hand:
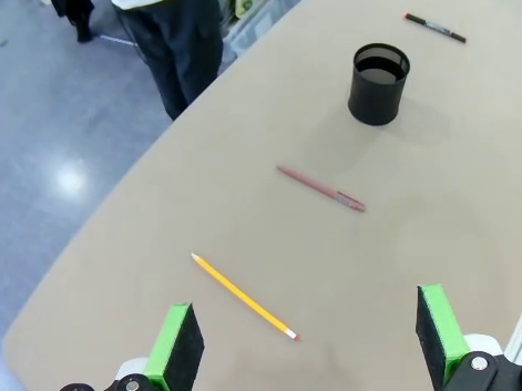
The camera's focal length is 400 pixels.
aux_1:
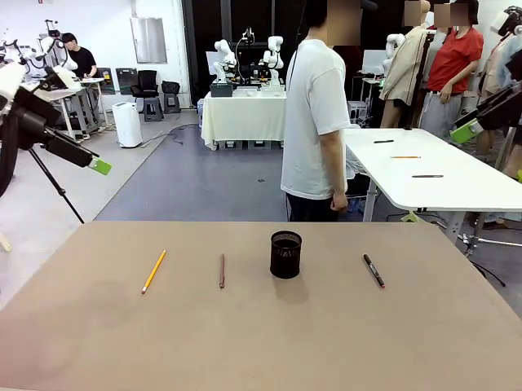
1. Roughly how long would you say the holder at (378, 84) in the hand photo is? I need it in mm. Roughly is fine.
125
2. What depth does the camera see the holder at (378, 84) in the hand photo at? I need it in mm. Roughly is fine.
534
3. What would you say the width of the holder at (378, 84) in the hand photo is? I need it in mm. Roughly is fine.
75
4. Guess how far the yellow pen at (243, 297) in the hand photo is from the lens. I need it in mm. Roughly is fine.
504
